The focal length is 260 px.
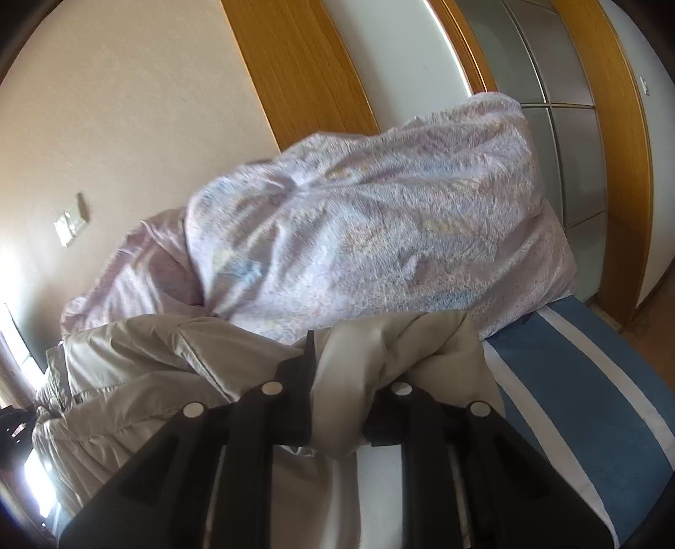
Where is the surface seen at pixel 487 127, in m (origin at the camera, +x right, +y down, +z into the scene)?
(0.218, -0.213, 0.282)

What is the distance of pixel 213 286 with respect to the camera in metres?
0.352

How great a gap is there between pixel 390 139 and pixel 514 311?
28.3 centimetres

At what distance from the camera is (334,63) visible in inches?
12.55

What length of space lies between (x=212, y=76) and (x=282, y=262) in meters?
0.374

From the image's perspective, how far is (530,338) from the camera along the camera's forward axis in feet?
0.927

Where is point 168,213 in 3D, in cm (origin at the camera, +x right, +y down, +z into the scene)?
(-29.2, -10.7, 37.5)

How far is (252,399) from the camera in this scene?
0.071 metres

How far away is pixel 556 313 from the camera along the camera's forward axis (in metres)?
0.290

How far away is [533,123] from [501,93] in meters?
0.567

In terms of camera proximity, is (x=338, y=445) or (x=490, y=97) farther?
(x=490, y=97)

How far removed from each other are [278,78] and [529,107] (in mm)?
871

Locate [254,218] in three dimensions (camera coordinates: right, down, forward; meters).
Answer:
(-0.105, -0.072, 0.314)

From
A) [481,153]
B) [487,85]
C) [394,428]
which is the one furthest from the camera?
[487,85]

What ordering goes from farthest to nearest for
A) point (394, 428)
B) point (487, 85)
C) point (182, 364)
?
point (487, 85) → point (182, 364) → point (394, 428)

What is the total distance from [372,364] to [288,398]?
0.030 metres

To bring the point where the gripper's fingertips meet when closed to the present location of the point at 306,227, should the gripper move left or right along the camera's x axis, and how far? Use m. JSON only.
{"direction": "left", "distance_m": 0.036}

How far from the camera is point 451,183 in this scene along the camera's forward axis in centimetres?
27.6

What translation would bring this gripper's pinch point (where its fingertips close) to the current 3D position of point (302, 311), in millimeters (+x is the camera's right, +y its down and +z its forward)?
(-43, 9, 187)

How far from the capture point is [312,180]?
30.0cm

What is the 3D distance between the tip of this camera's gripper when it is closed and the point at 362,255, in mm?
172

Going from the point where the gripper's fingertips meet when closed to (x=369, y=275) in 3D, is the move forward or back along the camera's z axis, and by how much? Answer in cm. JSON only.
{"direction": "forward", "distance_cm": 15.9}

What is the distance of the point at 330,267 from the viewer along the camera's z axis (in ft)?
0.988

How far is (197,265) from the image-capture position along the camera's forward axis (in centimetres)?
36.1

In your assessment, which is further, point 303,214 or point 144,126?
point 144,126

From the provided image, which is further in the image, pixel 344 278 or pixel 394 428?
pixel 344 278

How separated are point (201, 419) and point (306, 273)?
264mm
